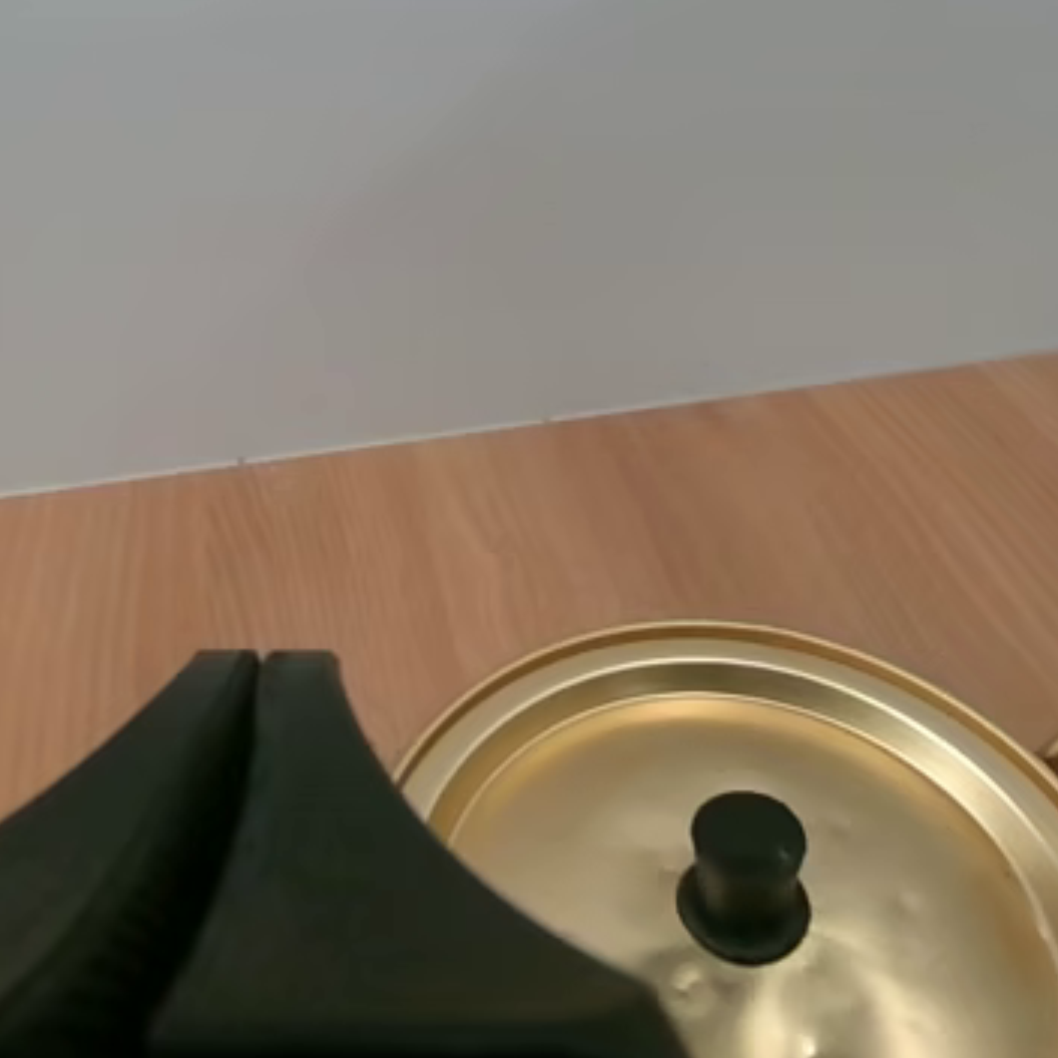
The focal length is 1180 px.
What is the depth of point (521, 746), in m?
0.300
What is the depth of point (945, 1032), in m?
0.229
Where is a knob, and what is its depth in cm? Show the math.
Location: (746, 876)
Edge pixels: (743, 791), (743, 963)
Size in pixels = 963 − 791 = 172 px
Real size ≈ 3.4 cm
Distance = focal length × real size / size in pixels = 1180 × 3.4 / 172 = 23.3 cm
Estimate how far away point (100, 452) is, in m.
0.511
